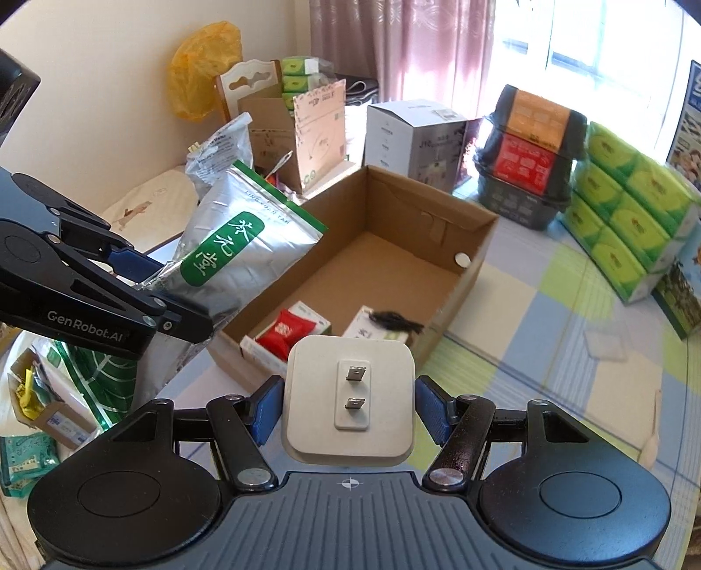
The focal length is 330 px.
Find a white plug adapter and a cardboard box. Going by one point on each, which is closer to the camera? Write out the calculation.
White plug adapter: pixel (349, 390), depth ≈ 12.5 cm
Cardboard box: pixel (415, 139), depth ≈ 47.2 cm
Compare the depths: 12.5 < 47.2
Closer: white plug adapter
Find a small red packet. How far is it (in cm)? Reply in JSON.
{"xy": [290, 327], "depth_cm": 36.3}
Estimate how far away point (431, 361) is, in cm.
40.2
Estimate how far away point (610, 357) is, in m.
0.39
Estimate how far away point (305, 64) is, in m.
1.09
